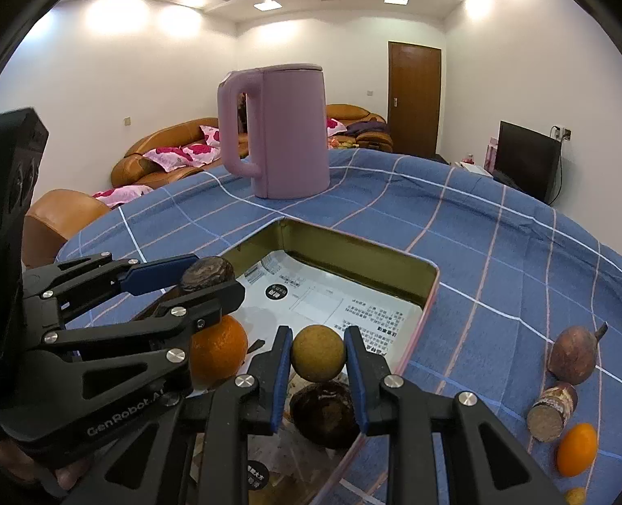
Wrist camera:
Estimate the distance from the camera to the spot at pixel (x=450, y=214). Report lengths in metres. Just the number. 0.301
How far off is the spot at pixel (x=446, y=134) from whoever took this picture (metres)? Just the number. 3.277
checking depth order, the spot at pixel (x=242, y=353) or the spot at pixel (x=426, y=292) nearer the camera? spot at pixel (x=242, y=353)
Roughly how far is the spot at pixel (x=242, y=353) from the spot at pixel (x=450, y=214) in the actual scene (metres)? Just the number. 0.306
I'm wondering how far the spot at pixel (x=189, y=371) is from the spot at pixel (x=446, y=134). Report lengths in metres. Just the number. 4.371
